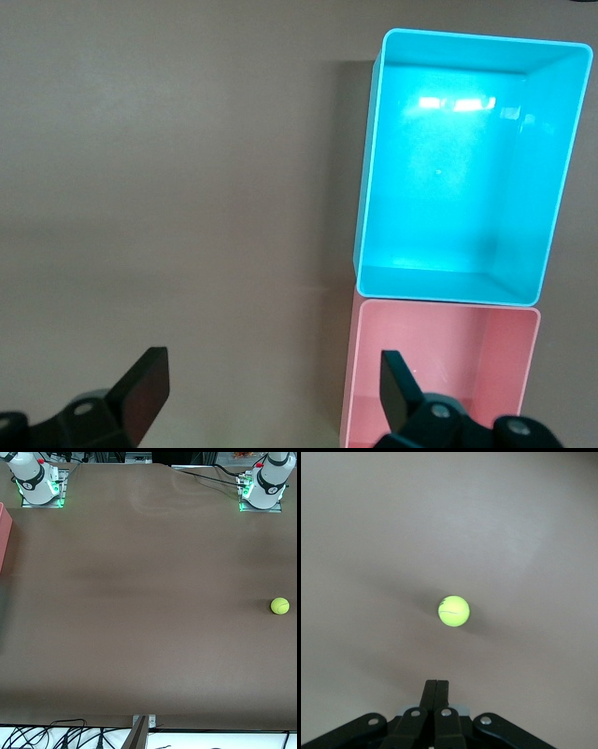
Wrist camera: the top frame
Q: Depth check: is the spot at (203, 15) in front of the pink bin at pixel (438, 365) from the camera's point of view?
A: Yes.
Q: Judge whether the spot at (114, 100) lies more than 0.77 metres away from the camera.
A: No.
Q: Judge whether the spot at (45, 286) lies more than 1 metre away from the camera.
A: No.
Q: Could you check if the spot at (289, 246) is closer to the camera than 0.3 metres?
A: No.
